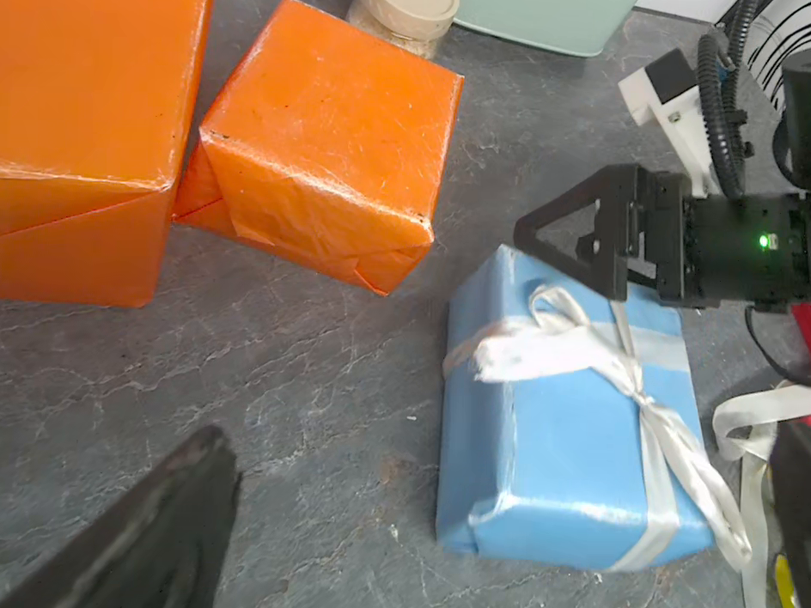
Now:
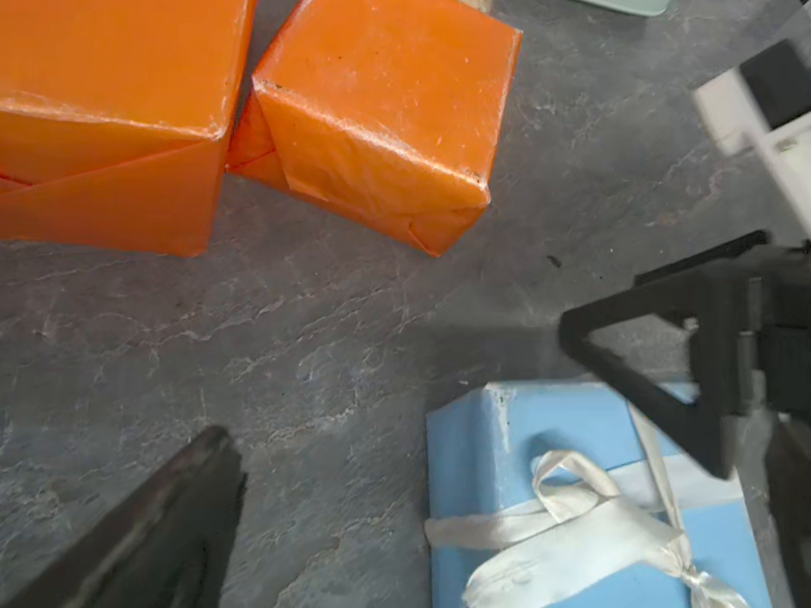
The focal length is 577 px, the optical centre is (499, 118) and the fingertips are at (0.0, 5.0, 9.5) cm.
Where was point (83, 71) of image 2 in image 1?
[30, 130]
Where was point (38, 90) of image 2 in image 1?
out of view
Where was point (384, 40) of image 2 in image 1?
[329, 89]
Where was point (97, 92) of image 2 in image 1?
[44, 149]
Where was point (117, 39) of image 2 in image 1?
[64, 97]
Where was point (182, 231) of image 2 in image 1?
[128, 281]
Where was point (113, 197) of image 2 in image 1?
[58, 251]
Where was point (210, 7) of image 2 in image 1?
[156, 63]
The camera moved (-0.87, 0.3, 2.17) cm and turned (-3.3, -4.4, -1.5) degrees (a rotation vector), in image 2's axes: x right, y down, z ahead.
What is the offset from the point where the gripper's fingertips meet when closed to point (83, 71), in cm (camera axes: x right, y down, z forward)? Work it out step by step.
Match in image 1: (30, 130)
Lens distortion: small
Without the rotation = (30, 130) rotated by (3.3, 4.4, 1.5) degrees = (99, 86)
Shift in x = 99 - 83 = 16 px
Pixels from centre = 99 - 499 = -400 px
Depth = (focal length × move right - pixels from centre × move ahead) / shift = (577 × (-0.87) - (-400) × 2.17) / 16 = (-501.99 - (-868)) / 16 = 366.01 / 16 = 22.9 cm
Right of the camera = (x - centre x) × depth / focal length = (83 - 499) × 22.9 / 577 = -16.5 cm
Down from the camera = (y - centre y) × depth / focal length = (71 - 118) × 22.9 / 577 = -1.9 cm
Offset = (right, down, depth) - fingertips = (-16.5, -1.9, 22.9) - (0.0, 5.0, 9.5) = (-16.5, -6.9, 13.4) cm
Would closing now pinch that exact spot? no
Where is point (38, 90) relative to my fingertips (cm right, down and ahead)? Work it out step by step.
Match in image 1: out of view, so can't triangulate
Depth ≈ 20.8 cm
Right of the camera = (x - centre x) × depth / focal length = (38 - 499) × 20.8 / 577 = -16.6 cm
Down from the camera = (y - centre y) × depth / focal length = (90 - 118) × 20.8 / 577 = -1.0 cm
Offset = (right, down, depth) - fingertips = (-16.6, -1.0, 20.8) - (0.0, 5.0, 9.5) = (-16.6, -6.0, 11.3) cm
Would closing now pinch that exact spot? no
